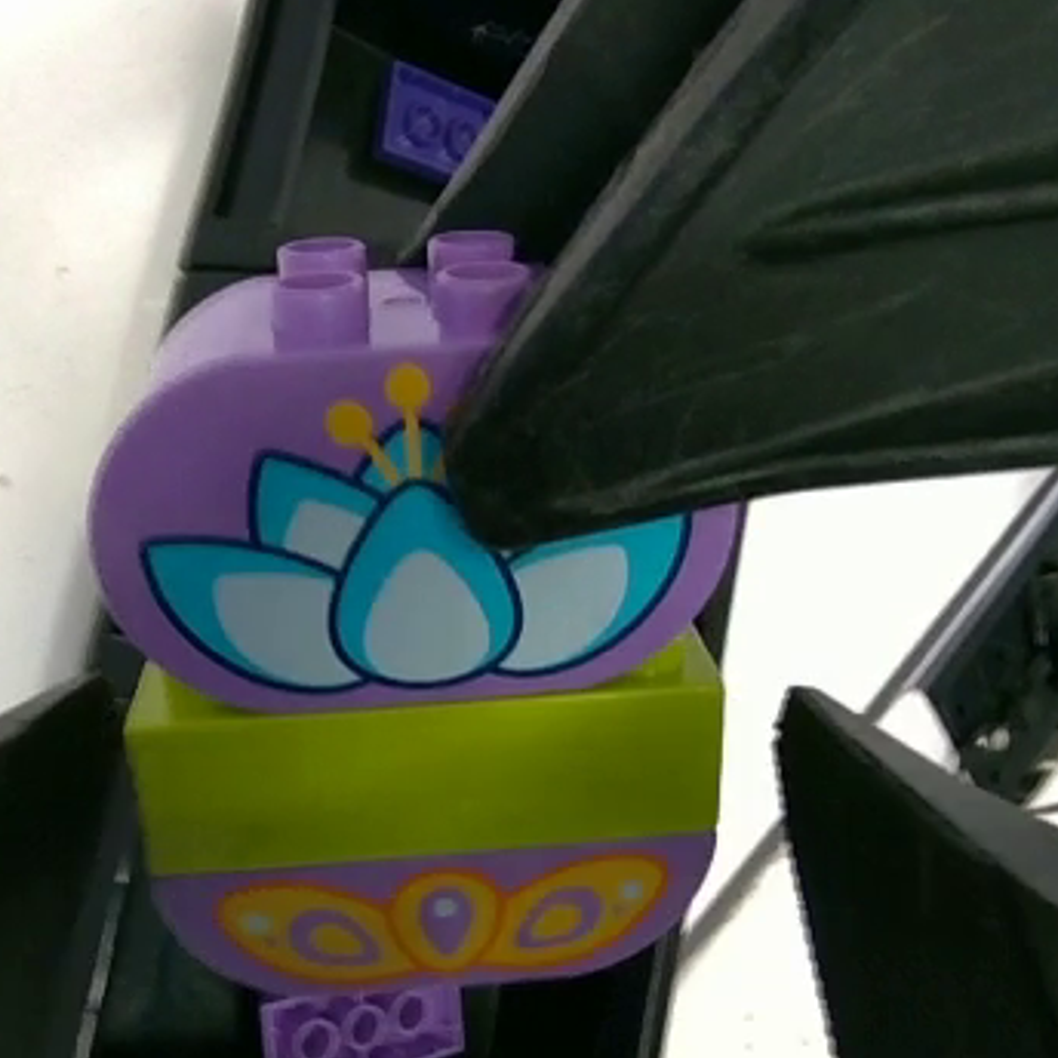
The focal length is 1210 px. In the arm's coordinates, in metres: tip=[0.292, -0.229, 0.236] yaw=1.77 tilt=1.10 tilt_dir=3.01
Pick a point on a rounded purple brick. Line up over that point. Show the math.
Rounded purple brick: at (321, 309)
Going straight down, the gripper lands at: (443, 704)
Offset right in the image ≈ -0.034 m
Offset up in the image ≈ 0.033 m
Image right, in the arm's axes = (cos(yaw), sin(yaw)) = (cos(1.77), sin(1.77)) = (-0.198, 0.980)
Image up, in the arm's axes = (-sin(yaw), cos(yaw)) = (-0.980, -0.198)
Move = offset right · image right + offset up · image up = -0.034 · (-0.198, 0.980) + 0.033 · (-0.980, -0.198) = (-0.026, -0.040) m
Target = tip + move = (0.292, -0.229) + (-0.026, -0.040) = (0.266, -0.269) m
Distance to move = √((-0.026)² + (-0.040)²) = 0.048 m
Lined up before the move (within 0.02 m)? 0.048 ≥ 0.02, so no
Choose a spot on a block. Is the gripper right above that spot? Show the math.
Block: at (287, 561)
Going straight down, the gripper lands at: (443, 704)
Offset right in the image ≈ -0.031 m
Offset up in the image ≈ 0.013 m
Image right, in the arm's axes = (cos(yaw), sin(yaw)) = (cos(1.77), sin(1.77)) = (-0.198, 0.980)
Image up, in the arm's axes = (-sin(yaw), cos(yaw)) = (-0.980, -0.198)
Move = offset right · image right + offset up · image up = -0.031 · (-0.198, 0.980) + 0.013 · (-0.980, -0.198) = (-0.007, -0.033) m
Target = tip + move = (0.292, -0.229) + (-0.007, -0.033) = (0.285, -0.262) m
Distance to move = √((-0.007)² + (-0.033)²) = 0.034 m
Lined up (within 0.02 m)? 0.034 ≥ 0.02, so no
